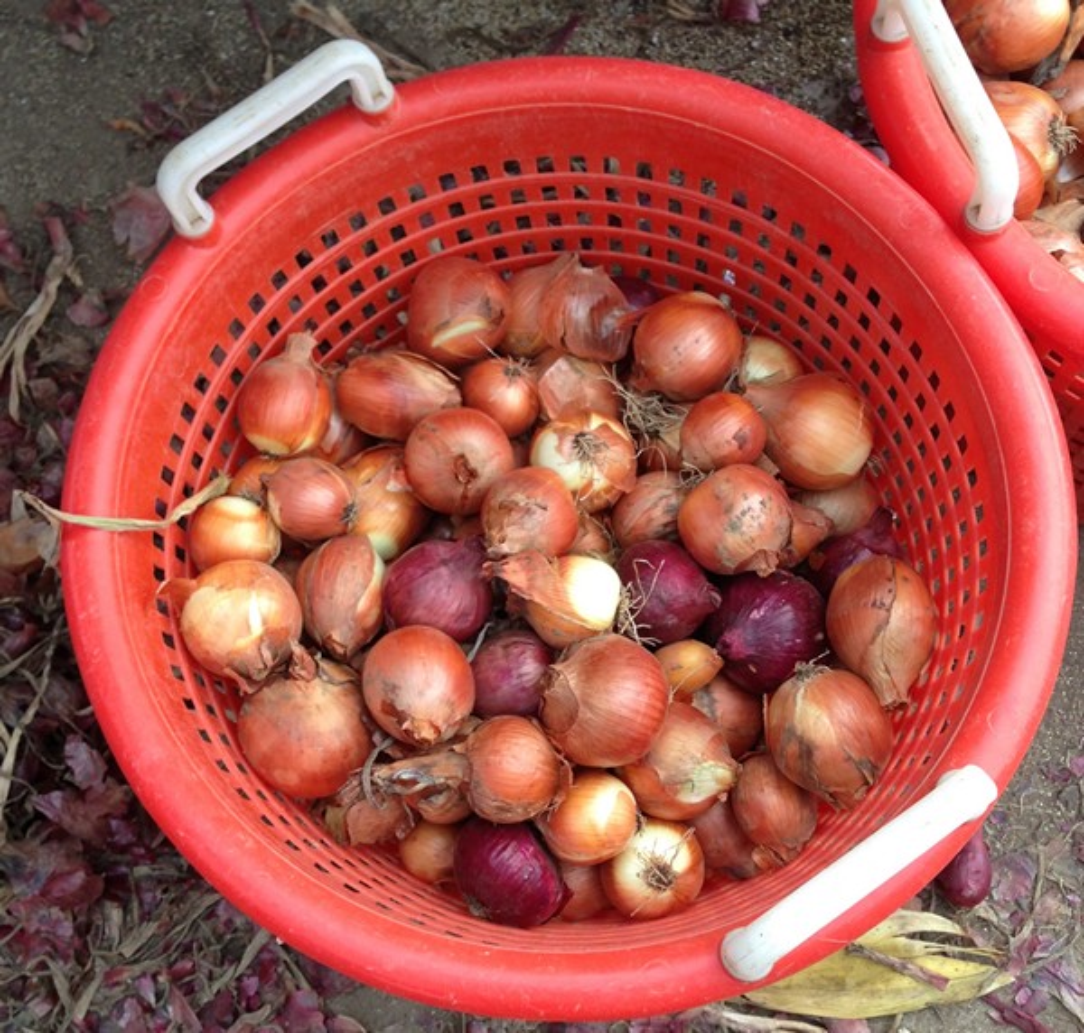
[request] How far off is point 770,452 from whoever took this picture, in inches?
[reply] Depth: 38.0 in.
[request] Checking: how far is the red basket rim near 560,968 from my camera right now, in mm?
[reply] That's 804 mm.
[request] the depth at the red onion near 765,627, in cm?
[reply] About 91.6 cm from the camera.
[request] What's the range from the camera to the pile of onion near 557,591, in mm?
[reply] Maybe 896 mm.
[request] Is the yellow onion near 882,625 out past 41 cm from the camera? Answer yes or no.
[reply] Yes.
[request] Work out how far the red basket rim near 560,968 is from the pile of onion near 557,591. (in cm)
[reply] Around 19.1 cm, point to point.
